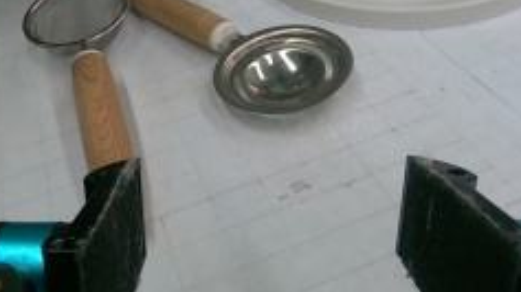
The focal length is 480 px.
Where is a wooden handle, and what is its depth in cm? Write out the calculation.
Position in the image: (106, 137)
Endpoints: (77, 113), (118, 103)
Span in the image = √((118 - 77)² + (113 - 103)²) = 42 px
Real span ≈ 2.1 cm
Depth = focal length · real span / span in the image = 480 · 2.1 / 42 = 24.0 cm
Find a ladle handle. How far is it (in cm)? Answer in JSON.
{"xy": [181, 16], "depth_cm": 29.0}
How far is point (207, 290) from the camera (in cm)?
18.7
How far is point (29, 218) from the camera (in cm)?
22.6
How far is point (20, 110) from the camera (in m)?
0.282
